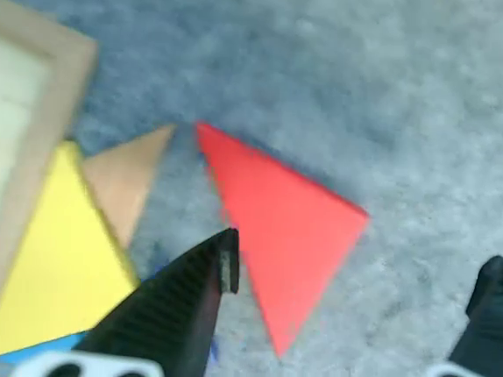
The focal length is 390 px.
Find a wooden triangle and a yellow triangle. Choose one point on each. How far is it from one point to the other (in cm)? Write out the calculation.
Wooden triangle: pixel (119, 173), depth: about 13.6 cm
Yellow triangle: pixel (71, 273), depth: about 14.4 cm
Offset across the image: about 4.2 cm
Depth offset = 14.4 - 13.6 = 0.8 cm
Total distance = sqrt(offset across the image^2 + depth offset^2) = sqrt(4.2^2 + 0.8^2) = 4.3 cm
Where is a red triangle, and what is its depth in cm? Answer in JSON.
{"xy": [299, 228], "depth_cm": 14.9}
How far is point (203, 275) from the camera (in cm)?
10.2
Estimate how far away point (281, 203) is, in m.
0.147
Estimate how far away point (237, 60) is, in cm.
13.7
